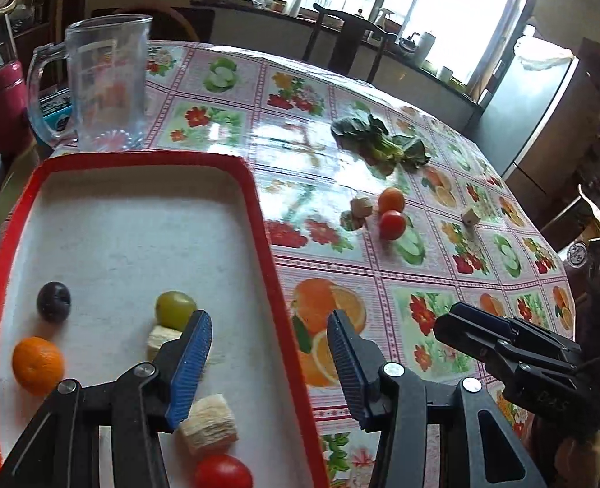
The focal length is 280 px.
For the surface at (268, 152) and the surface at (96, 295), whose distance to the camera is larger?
the surface at (268, 152)
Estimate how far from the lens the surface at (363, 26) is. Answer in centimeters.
110.7 centimeters
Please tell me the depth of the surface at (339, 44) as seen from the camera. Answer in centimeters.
117.8 centimeters
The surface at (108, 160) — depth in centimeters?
20.3 centimeters
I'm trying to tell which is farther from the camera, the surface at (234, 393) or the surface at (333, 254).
the surface at (333, 254)
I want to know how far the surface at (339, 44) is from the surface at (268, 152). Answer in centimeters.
129.2 centimeters
